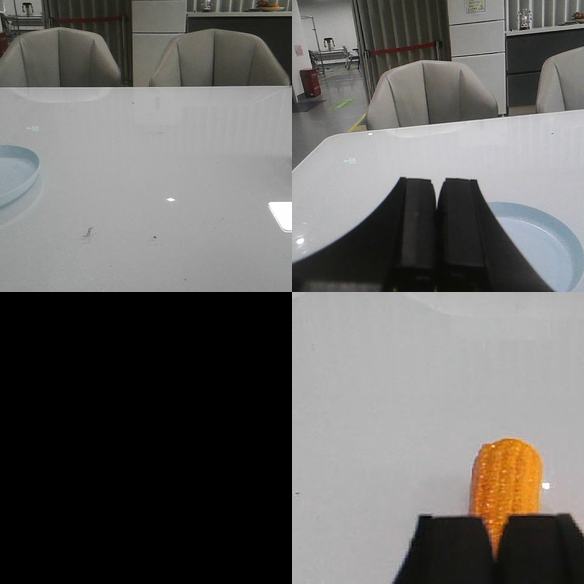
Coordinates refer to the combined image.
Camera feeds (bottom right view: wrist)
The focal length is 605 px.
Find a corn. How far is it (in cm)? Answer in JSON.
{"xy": [508, 479], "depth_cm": 37.0}
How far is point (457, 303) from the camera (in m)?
0.81
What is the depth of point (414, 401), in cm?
56.1
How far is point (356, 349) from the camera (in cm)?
67.5
